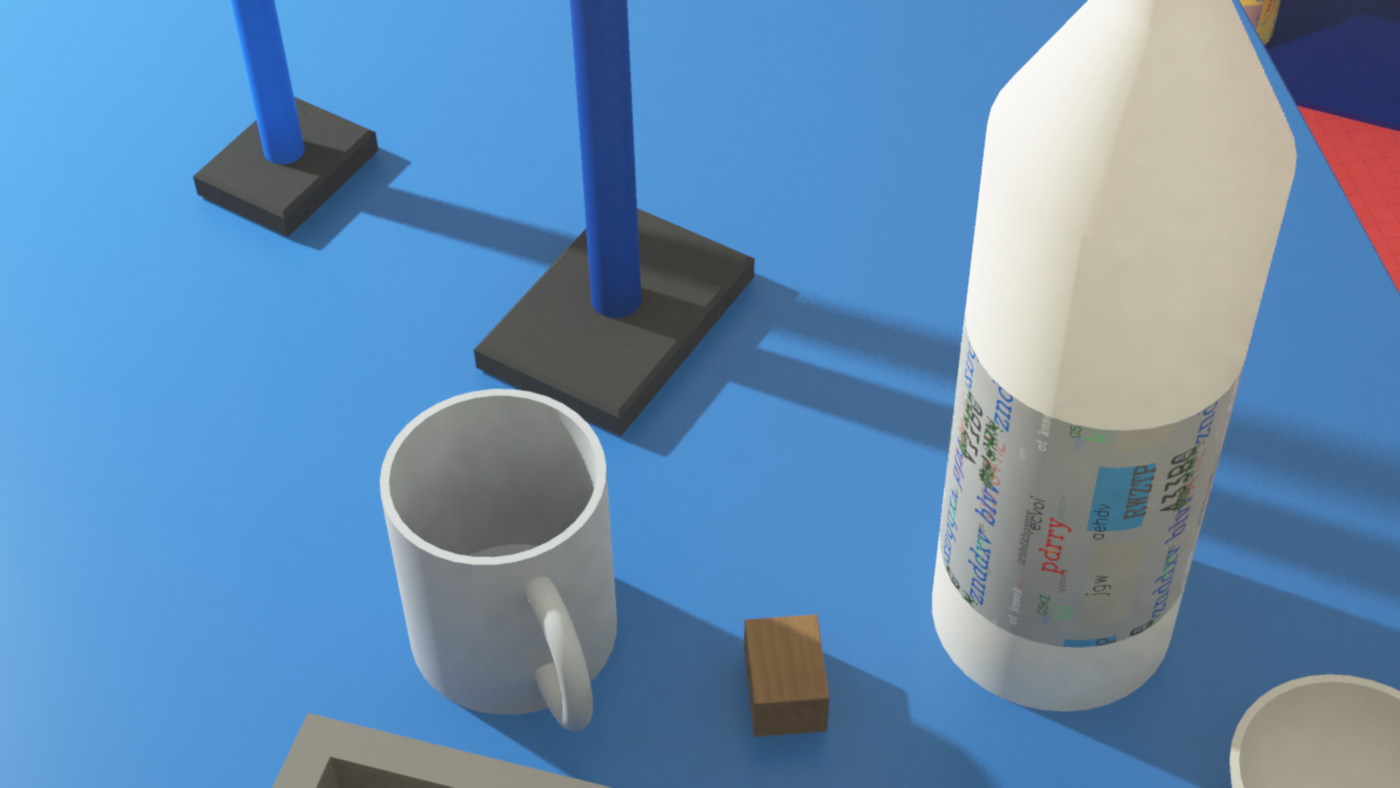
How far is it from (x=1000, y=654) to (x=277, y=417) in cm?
30.6

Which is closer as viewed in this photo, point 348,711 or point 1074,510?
point 1074,510

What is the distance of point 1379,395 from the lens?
2.832 feet

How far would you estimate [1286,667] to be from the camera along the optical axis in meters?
0.78

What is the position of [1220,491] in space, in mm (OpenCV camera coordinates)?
(201, 38, 832)

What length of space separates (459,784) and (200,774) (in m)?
0.18

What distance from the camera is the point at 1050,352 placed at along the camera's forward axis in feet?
2.08

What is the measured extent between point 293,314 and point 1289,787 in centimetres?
43.8

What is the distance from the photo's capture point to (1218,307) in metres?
0.62

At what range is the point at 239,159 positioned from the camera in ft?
3.09

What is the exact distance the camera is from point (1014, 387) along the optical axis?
657 mm

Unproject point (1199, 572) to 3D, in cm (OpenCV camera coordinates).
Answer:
(18.7, 6.7, 80.7)

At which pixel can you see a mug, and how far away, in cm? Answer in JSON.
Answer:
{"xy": [497, 506], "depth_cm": 79.6}

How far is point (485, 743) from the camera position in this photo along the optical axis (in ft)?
2.50

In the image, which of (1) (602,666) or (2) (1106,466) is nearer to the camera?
(2) (1106,466)

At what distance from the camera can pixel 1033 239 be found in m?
0.61

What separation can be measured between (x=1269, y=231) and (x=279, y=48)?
452mm

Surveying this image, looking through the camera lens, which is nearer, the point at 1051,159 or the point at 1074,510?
the point at 1051,159
